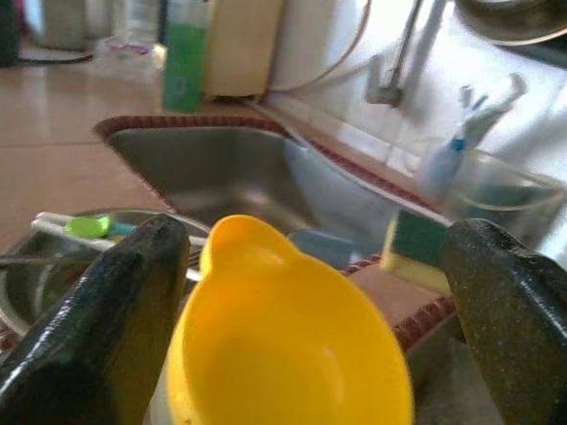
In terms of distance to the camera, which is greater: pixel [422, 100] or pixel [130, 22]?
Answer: Pixel [130, 22].
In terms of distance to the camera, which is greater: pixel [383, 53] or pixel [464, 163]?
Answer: Pixel [383, 53].
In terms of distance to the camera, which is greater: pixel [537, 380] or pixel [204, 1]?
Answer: Pixel [204, 1].
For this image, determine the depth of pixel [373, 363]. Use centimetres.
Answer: 18.2 cm.
